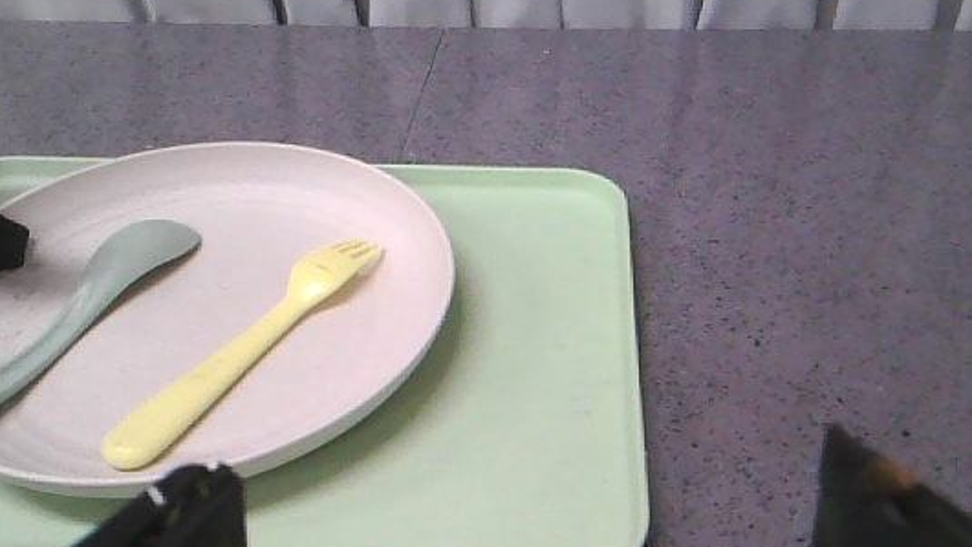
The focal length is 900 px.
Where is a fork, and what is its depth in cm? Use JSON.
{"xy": [158, 423], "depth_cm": 35.7}
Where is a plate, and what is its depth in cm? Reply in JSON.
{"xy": [264, 203], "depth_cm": 47.0}
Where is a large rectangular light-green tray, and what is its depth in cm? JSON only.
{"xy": [493, 483], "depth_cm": 33.3}
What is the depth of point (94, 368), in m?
0.381
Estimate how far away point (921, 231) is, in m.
0.463
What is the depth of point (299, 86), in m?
0.618
